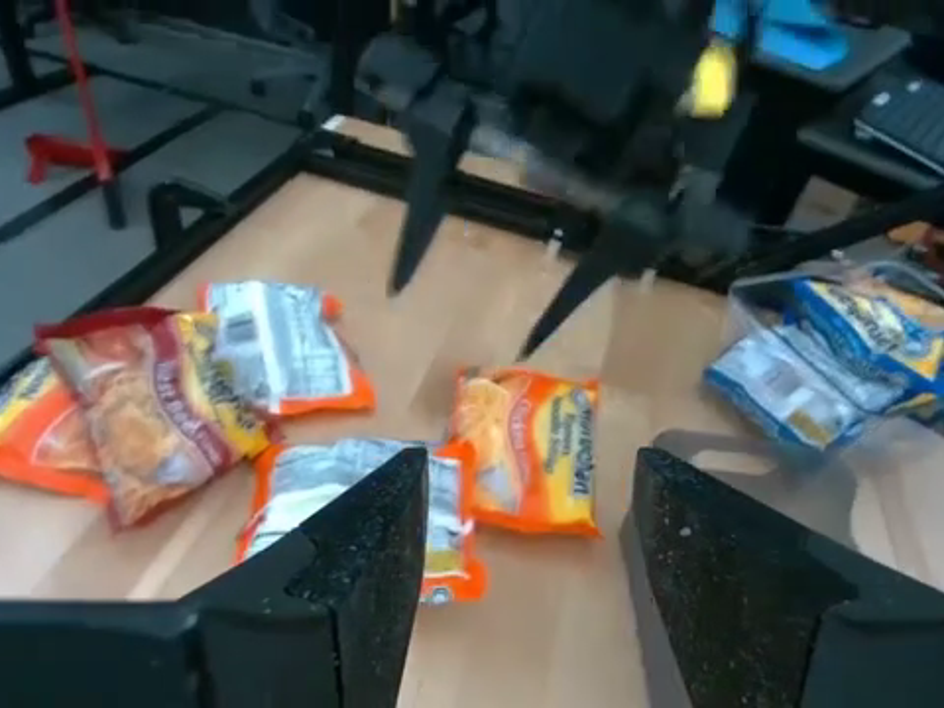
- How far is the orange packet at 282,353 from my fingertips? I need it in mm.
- The straight-line distance between the gripper tips and the orange packet at 282,353 is 394mm.
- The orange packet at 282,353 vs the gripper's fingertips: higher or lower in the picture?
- In the picture, the orange packet at 282,353 appears higher than the gripper's fingertips.
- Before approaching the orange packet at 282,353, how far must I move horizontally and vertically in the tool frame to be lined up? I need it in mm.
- The in-plane displacement from the gripper axis to the orange packet at 282,353 amounts to 151mm left and 101mm down.
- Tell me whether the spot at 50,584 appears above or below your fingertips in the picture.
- In the picture, the spot at 50,584 is below the fingertips.
